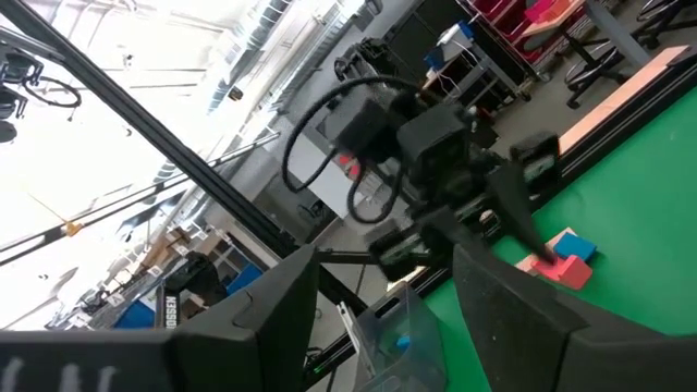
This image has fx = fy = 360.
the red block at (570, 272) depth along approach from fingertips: 25.0 cm
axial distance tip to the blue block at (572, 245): 29.0 cm
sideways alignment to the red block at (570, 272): right 24.0 cm
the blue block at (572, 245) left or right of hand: right
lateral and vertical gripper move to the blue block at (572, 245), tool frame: right 26.3 cm and down 15.1 cm
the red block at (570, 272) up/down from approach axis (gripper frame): down 16.4 cm
